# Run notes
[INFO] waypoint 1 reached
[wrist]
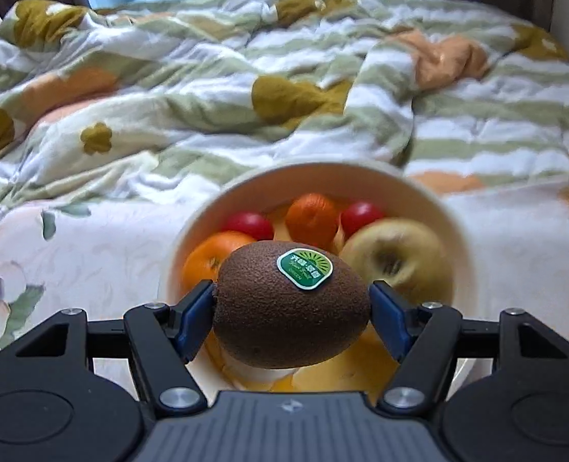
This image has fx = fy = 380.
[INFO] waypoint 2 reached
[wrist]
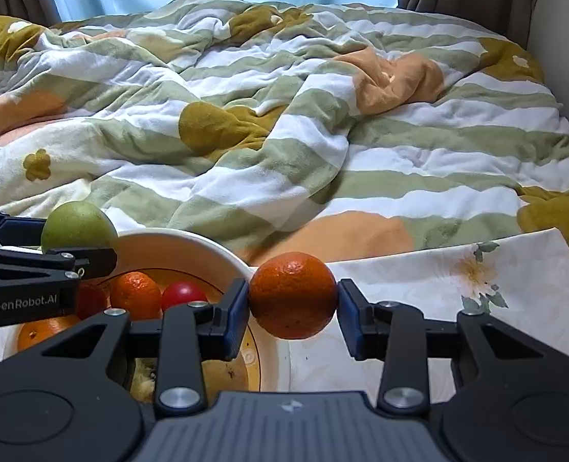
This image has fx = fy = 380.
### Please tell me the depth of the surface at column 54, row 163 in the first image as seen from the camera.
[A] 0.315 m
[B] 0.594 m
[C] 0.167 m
B

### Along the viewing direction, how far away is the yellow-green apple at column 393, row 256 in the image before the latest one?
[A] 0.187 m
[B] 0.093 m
A

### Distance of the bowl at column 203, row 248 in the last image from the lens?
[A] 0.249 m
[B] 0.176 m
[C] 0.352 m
A

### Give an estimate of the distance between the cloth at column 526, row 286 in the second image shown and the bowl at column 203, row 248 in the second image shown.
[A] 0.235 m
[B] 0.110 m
A

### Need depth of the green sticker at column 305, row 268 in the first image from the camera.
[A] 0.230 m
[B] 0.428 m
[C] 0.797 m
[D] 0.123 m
D

